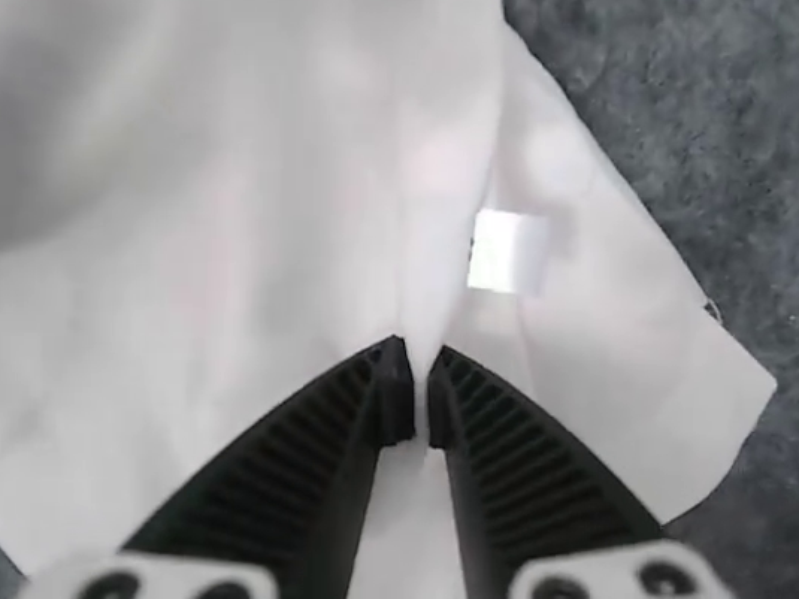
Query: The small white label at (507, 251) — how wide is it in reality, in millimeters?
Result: 16 millimeters or so.
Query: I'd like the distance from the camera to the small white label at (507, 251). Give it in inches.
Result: Roughly 5.6 inches.
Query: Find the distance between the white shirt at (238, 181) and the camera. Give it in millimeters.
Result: Maybe 136 millimeters.
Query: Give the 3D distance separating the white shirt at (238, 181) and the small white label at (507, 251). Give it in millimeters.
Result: That's roughly 57 millimeters.
